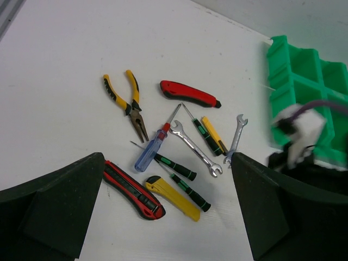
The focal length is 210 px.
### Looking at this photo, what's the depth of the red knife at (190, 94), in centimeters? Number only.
47.7

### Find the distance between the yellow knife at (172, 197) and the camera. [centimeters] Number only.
39.6

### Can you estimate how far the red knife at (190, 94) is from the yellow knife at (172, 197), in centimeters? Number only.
22.7

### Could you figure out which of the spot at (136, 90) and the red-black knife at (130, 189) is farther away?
spot at (136, 90)

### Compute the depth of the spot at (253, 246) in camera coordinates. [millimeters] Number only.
111

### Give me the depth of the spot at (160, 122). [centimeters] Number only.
45.2

